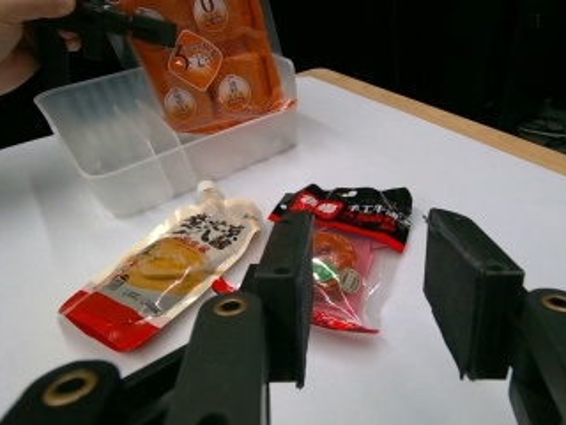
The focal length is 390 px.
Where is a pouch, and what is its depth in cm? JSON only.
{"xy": [165, 261], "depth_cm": 28.1}
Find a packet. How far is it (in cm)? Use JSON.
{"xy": [347, 239], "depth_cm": 28.5}
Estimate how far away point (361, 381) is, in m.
0.219
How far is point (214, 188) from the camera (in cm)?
36.2
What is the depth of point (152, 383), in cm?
6.4
